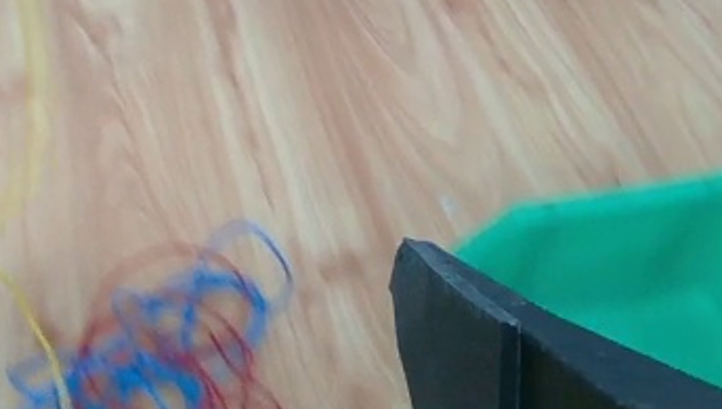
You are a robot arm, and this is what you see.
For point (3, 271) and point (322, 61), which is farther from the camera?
Point (322, 61)

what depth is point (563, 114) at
62.9 cm

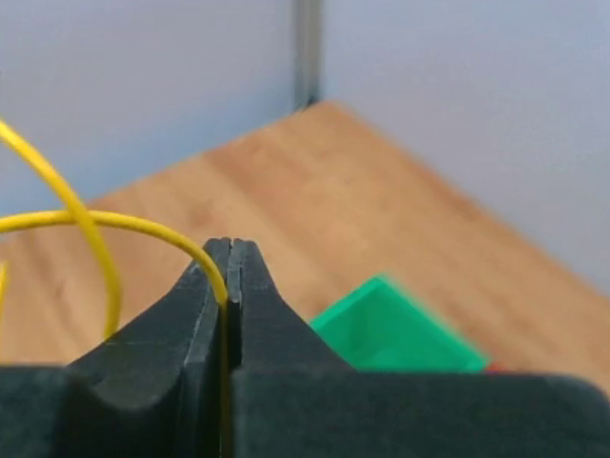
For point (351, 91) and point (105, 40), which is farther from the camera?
Point (351, 91)

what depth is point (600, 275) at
68.4 cm

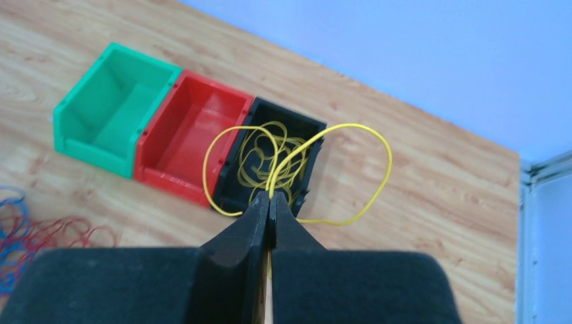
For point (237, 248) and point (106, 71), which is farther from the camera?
Point (106, 71)

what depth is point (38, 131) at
45.6 cm

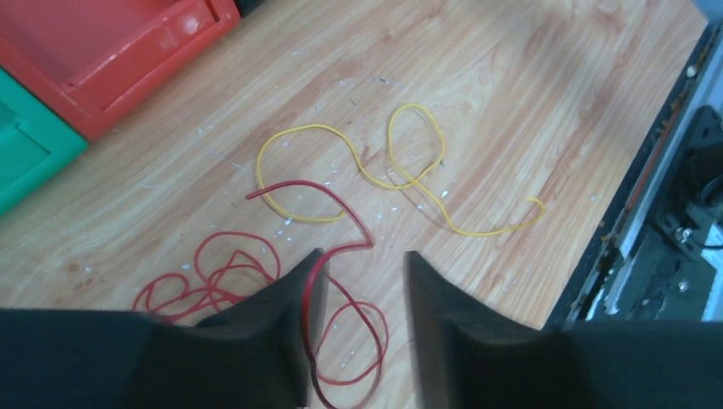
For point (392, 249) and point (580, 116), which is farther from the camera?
Point (580, 116)

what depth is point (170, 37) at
21.1 cm

